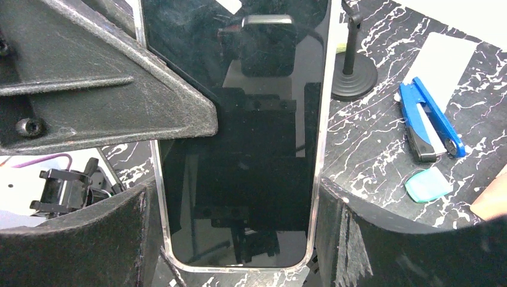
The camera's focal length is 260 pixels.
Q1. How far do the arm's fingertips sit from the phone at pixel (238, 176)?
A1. approx. 3.5 centimeters

